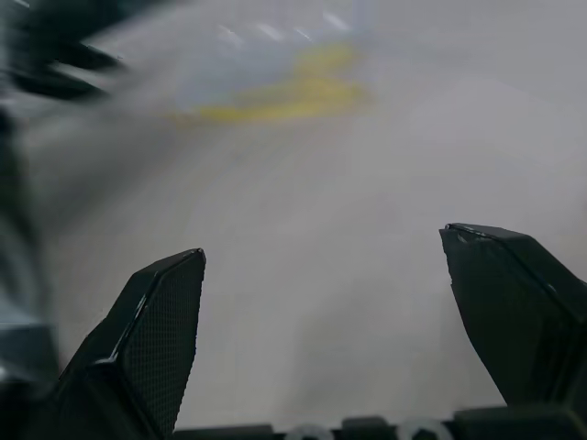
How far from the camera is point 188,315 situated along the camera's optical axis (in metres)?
0.086

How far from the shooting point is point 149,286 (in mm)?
71

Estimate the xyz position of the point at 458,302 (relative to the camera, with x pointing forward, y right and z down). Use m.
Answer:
(0.091, 0.043, 0.021)

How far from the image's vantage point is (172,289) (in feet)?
0.254

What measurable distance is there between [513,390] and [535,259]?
0.026 m

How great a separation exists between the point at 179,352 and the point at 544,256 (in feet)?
0.249

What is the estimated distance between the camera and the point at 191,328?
3.40 inches

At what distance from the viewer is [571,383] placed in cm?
6.1

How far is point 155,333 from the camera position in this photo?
2.66 inches

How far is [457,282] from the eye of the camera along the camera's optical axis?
0.299 ft

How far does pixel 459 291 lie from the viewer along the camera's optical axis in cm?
8.9

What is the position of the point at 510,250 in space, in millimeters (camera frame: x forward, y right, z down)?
(69, 42, 6)

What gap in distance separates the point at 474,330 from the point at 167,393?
0.224 feet

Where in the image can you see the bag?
(275, 87)

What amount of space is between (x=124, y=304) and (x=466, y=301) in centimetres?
7.6
